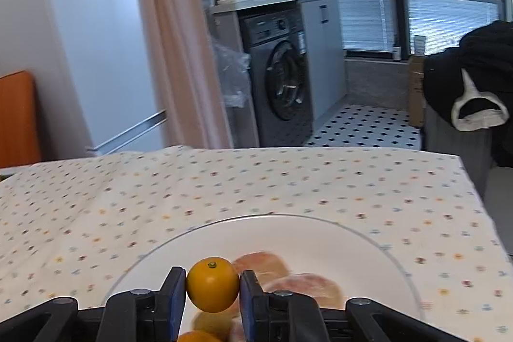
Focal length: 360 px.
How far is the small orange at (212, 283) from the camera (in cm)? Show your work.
Real span ≈ 2.1 cm
Edges: (212, 257), (212, 312)
Span in pixels = 312 - 257 = 55 px
Distance = focal length · real span / span in pixels = 360 · 2.1 / 55 = 13.7 cm
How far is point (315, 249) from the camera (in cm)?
25.7
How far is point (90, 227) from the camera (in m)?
0.386
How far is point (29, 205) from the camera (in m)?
0.469
